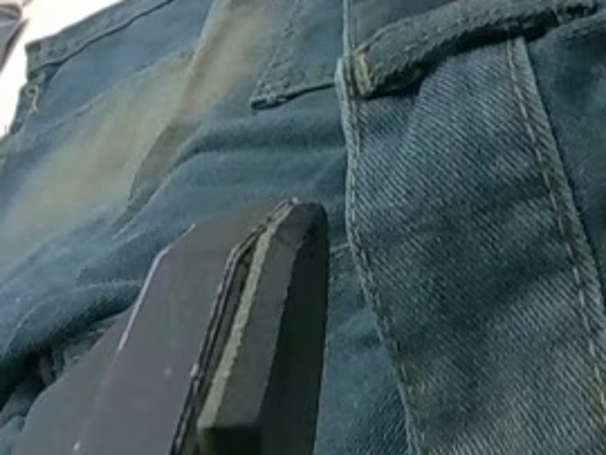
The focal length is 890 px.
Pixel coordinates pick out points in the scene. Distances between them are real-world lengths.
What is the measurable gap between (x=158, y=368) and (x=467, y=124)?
0.12m

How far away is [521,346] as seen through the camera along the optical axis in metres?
0.16

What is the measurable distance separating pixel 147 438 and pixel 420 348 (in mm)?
110

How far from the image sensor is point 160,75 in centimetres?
40.9

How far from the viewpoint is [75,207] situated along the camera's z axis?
1.223 ft

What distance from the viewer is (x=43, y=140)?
1.489 feet

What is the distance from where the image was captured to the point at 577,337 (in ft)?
0.49

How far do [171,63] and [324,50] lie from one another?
122mm

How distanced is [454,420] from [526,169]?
0.160 feet

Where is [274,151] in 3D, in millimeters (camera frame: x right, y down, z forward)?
(-8, -24, 283)

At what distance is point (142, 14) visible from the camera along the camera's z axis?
471 mm

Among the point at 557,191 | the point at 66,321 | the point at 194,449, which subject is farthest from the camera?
the point at 66,321

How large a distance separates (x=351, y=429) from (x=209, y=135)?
158 millimetres

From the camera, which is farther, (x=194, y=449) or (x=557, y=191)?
(x=557, y=191)

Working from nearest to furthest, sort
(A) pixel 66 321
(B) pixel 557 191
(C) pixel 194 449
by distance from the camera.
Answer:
(C) pixel 194 449
(B) pixel 557 191
(A) pixel 66 321

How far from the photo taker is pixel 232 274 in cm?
7.5

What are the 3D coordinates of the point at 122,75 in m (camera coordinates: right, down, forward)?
(-0.085, -0.073, 0.438)

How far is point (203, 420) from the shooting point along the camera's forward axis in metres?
0.06

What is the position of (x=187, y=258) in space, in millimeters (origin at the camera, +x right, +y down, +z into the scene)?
(-10, 3, 77)

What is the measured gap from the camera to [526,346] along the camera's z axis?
0.16m
